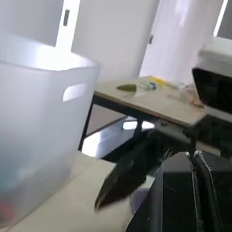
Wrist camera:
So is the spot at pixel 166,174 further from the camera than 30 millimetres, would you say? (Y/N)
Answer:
Y.
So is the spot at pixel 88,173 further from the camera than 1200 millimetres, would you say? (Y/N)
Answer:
N.
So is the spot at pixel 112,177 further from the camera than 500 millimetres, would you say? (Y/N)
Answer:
N.
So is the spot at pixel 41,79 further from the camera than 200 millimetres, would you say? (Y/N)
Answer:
Y.
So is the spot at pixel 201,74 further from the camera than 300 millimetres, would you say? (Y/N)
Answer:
N.
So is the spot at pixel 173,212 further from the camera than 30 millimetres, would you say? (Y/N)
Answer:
Y.
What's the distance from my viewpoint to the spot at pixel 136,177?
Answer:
About 218 millimetres.
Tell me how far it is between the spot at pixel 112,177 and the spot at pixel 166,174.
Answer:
About 146 millimetres.
